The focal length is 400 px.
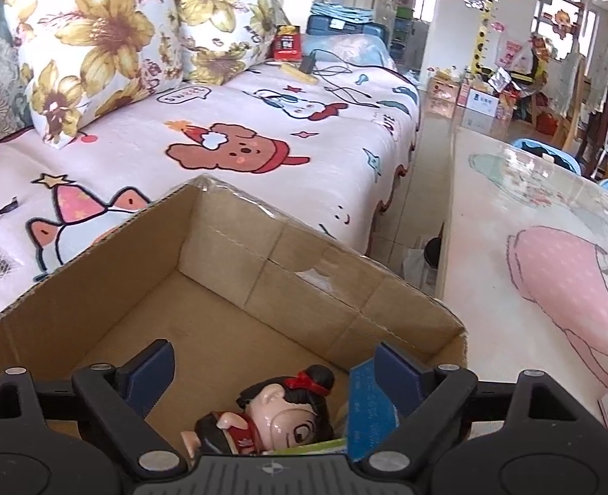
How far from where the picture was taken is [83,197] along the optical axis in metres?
0.487

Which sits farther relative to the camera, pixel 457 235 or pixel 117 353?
pixel 457 235

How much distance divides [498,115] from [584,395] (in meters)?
3.727

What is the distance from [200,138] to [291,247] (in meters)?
0.558

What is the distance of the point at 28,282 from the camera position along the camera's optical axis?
1.103 ft

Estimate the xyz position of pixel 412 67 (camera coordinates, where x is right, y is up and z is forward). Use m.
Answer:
(1.309, 2.111, 4.167)

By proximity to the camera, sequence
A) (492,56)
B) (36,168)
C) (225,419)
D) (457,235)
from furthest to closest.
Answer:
(492,56)
(36,168)
(457,235)
(225,419)

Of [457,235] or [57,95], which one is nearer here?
[457,235]

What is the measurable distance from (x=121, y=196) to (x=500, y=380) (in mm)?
514

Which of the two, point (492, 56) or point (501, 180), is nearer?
point (501, 180)

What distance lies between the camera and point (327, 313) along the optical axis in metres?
0.257

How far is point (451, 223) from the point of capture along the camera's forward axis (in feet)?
1.419

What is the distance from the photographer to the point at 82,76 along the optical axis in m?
0.576

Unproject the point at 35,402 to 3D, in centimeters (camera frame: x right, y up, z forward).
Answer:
(-5.9, -3.5, 6.7)

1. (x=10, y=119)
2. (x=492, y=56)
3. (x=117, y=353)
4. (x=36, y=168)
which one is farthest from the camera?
(x=492, y=56)

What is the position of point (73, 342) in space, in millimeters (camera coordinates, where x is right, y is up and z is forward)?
(-126, -53, 185)

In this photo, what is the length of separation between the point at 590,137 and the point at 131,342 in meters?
2.380

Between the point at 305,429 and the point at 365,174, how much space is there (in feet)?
1.928

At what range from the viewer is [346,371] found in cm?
26.3

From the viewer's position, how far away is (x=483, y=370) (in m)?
0.256

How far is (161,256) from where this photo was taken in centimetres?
24.8

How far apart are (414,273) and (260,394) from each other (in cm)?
71.6

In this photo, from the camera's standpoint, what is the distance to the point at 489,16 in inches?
117.41
